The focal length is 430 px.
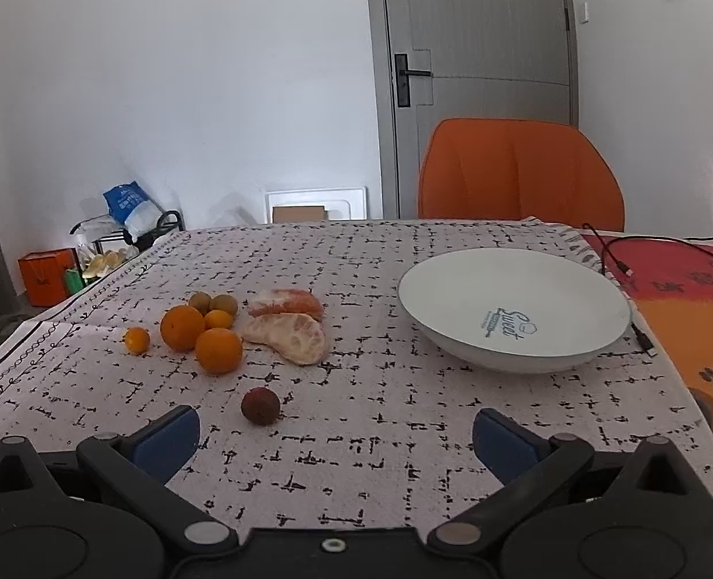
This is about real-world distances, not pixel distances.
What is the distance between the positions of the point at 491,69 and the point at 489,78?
41 millimetres

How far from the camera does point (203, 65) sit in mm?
1708

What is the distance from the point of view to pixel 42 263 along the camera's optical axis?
81.03 inches

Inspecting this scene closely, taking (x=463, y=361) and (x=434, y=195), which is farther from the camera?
(x=434, y=195)

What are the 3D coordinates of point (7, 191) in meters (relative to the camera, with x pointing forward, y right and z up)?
(2.024, -2.226, 0.670)

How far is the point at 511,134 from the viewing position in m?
0.892

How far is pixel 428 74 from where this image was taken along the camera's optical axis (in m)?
1.632

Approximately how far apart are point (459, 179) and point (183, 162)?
5.105 feet

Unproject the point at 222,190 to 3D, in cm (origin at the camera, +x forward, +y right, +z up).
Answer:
(196.0, -64.2, 48.5)

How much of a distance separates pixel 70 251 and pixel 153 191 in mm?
646

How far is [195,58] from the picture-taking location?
1.696 metres

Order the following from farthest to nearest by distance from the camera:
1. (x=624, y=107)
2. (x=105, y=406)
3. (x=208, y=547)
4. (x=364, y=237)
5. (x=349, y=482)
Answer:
(x=624, y=107), (x=364, y=237), (x=105, y=406), (x=349, y=482), (x=208, y=547)

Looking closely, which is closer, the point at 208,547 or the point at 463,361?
the point at 208,547

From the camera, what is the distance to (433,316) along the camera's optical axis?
0.371 metres

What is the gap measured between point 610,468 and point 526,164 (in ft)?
3.066

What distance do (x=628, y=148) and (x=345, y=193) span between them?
119.7 centimetres

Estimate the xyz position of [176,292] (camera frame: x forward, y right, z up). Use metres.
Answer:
(0.467, -0.208, -0.002)

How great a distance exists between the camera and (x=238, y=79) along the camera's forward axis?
1.727 m

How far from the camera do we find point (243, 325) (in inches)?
15.86

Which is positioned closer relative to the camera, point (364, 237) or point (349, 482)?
point (349, 482)

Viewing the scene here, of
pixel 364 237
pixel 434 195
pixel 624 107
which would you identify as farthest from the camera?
pixel 624 107

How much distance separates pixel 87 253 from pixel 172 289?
197.4 centimetres

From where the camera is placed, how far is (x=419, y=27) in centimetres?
154.6
